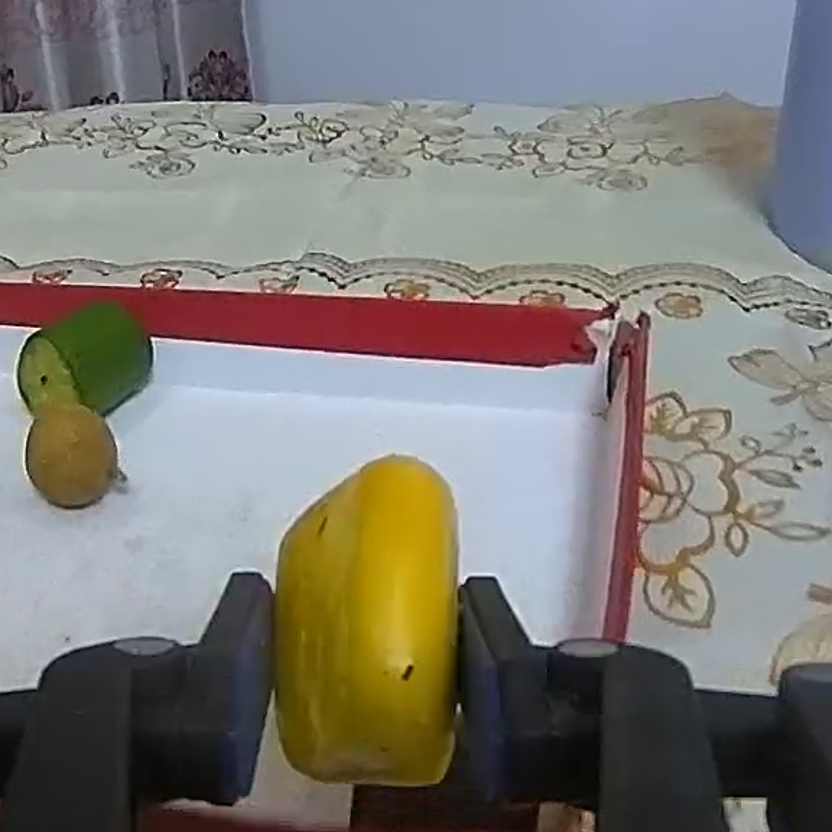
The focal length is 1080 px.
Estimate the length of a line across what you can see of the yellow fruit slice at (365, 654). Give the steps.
Real size ≈ 4.1 cm
Opposite edges: (365, 464), (365, 789)
Size in the image = 789 − 464 = 325 px
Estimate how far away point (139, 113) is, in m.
0.665
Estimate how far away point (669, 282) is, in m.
0.417
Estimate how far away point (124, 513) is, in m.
0.304
